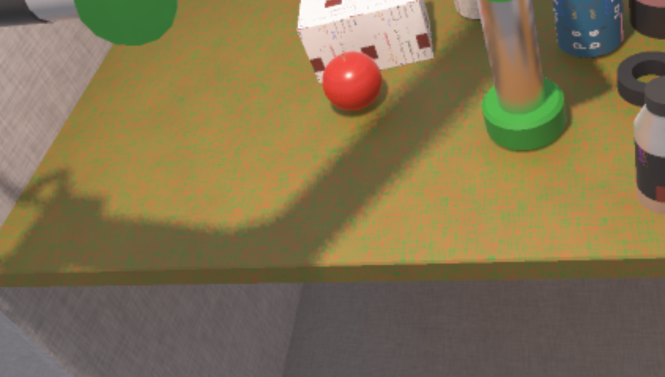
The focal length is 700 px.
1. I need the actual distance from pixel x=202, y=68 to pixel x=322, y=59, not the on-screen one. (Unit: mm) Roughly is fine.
206 millimetres.
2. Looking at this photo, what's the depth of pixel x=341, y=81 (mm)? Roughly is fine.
726 millimetres.
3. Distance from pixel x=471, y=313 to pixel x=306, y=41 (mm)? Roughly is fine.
916 millimetres.
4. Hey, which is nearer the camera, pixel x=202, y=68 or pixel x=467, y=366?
Pixel x=202, y=68.
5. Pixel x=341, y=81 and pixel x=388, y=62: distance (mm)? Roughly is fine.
92 millimetres.
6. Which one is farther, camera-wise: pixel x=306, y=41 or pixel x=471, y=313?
Pixel x=471, y=313.
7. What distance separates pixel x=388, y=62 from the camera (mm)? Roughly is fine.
792 millimetres.
